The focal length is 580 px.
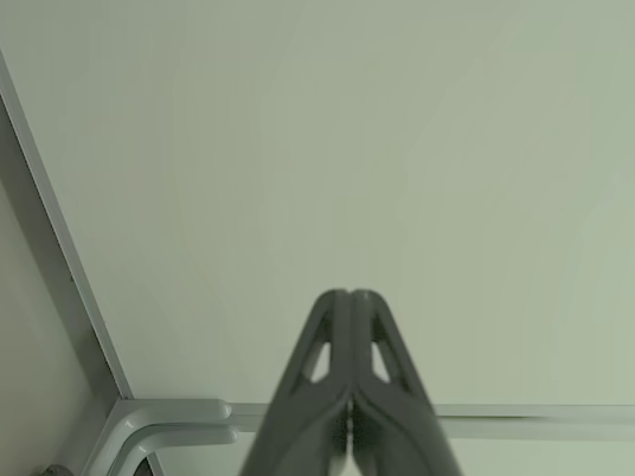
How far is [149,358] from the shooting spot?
2.922 ft

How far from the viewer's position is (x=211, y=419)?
925 millimetres

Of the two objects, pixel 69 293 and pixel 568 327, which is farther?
pixel 69 293

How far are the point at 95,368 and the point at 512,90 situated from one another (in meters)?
0.784

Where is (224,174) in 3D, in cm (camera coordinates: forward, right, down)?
(71.2, -11.2, -7.7)

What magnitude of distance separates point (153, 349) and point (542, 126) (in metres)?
0.626

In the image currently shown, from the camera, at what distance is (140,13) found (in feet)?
2.044

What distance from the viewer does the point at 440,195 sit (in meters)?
0.701

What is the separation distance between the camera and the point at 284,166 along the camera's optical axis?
0.700 meters

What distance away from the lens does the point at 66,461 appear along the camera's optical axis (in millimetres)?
879

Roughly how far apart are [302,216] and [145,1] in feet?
0.967

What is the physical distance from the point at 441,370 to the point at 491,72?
1.435ft

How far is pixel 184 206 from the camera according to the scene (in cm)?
74.1

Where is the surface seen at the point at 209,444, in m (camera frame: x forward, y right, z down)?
(0.969, -0.183, 0.352)

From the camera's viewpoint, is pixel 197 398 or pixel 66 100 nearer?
pixel 66 100

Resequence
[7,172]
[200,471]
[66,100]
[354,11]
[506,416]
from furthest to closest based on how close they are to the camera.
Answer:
[200,471] → [506,416] → [7,172] → [66,100] → [354,11]

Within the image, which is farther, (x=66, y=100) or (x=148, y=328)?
(x=148, y=328)

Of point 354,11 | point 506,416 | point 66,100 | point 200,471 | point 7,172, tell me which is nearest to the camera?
point 354,11

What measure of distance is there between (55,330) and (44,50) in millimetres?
424

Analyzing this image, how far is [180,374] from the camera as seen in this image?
90.5 centimetres

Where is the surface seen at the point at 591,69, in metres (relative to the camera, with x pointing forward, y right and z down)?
(0.602, 0.286, -0.176)

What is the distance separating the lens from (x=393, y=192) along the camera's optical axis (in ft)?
2.309

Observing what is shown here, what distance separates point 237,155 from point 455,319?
370mm
